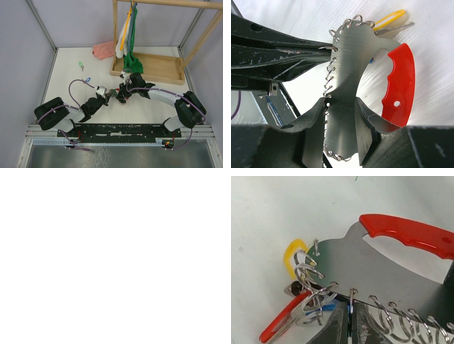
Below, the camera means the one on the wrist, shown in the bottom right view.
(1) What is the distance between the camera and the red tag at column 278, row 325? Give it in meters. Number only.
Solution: 0.192
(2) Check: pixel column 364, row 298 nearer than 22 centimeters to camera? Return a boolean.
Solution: True
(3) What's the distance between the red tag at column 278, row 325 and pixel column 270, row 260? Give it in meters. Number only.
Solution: 0.052
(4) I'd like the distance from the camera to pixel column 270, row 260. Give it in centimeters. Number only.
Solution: 21.8
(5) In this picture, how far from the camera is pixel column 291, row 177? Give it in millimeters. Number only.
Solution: 257
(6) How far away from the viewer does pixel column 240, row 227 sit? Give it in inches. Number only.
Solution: 9.0
